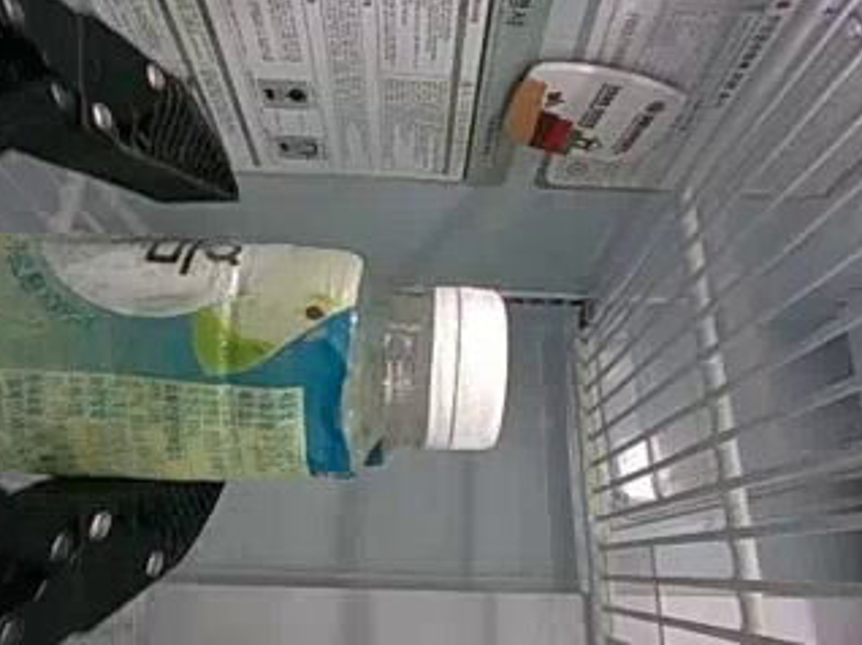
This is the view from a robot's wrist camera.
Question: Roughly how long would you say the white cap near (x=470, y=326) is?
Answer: 38 millimetres

